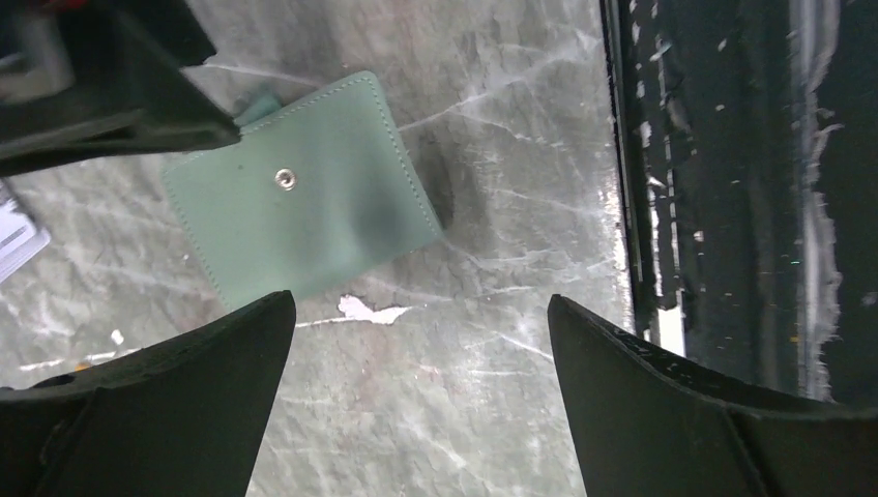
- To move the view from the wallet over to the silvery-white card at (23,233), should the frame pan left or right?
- Left.
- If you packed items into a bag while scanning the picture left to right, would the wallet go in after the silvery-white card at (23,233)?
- Yes.
